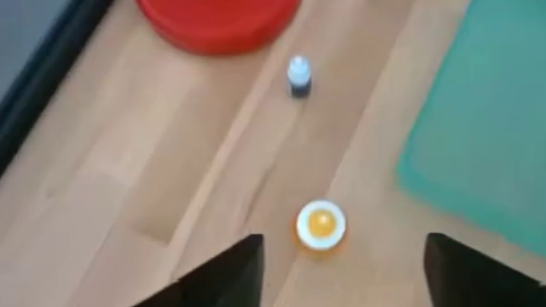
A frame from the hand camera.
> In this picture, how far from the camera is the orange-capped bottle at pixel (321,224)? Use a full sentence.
In this image, the depth of the orange-capped bottle at pixel (321,224) is roughly 0.295 meters.
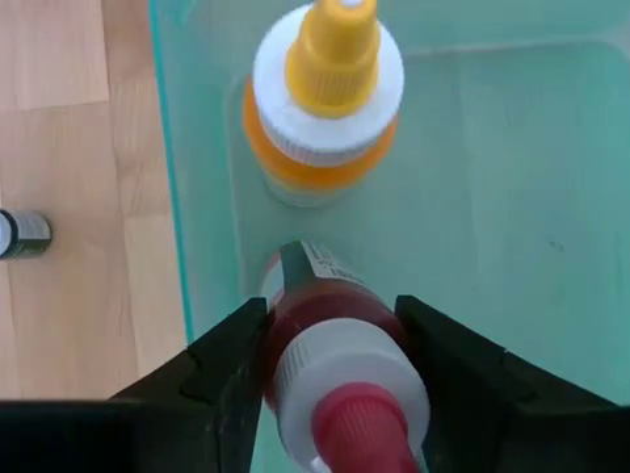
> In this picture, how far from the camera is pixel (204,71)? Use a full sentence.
In this image, the depth of pixel (204,71) is roughly 0.169 meters.
